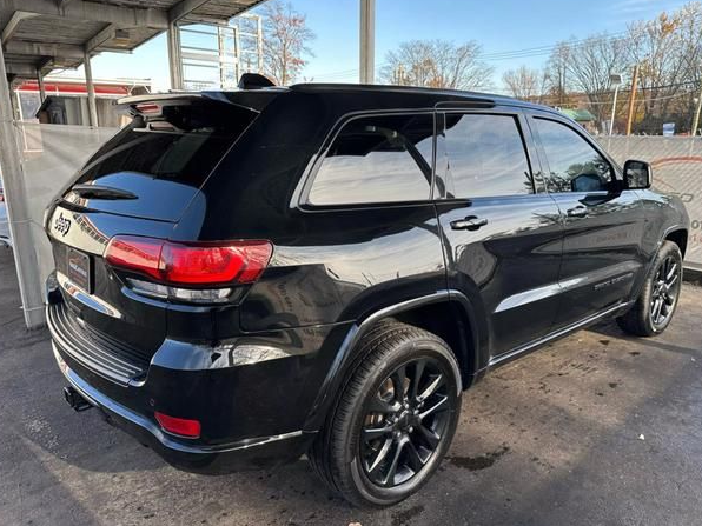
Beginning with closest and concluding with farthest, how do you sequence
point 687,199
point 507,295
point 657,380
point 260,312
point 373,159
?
point 260,312 → point 373,159 → point 507,295 → point 657,380 → point 687,199

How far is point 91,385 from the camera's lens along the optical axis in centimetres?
224

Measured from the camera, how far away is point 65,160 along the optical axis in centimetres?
480

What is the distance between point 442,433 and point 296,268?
1.28m

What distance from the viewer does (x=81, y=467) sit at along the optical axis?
9.02 feet

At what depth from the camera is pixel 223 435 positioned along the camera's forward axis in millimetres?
1891

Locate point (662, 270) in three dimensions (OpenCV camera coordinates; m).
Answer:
(2.67, 0.06, 4.43)

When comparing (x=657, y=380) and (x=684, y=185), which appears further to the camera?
(x=684, y=185)

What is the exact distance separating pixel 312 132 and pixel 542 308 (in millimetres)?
1813

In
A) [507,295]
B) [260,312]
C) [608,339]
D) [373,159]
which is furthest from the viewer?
[608,339]

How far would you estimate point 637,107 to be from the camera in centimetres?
4919

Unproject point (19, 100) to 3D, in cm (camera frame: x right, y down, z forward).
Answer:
(-1658, -813, 2656)

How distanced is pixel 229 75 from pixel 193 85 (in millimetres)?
1868

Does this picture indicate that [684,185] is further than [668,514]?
Yes

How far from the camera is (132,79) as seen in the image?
2722 cm

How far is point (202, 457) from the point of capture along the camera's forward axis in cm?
189

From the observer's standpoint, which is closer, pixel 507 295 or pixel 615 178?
pixel 507 295

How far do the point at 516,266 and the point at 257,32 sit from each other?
23166mm

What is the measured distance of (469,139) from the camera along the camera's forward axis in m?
2.73

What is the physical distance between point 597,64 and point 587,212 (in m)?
56.3

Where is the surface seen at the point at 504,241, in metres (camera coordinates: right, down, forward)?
(0.81, -0.11, 2.73)

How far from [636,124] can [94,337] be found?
57.3 meters

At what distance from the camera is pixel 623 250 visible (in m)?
3.73
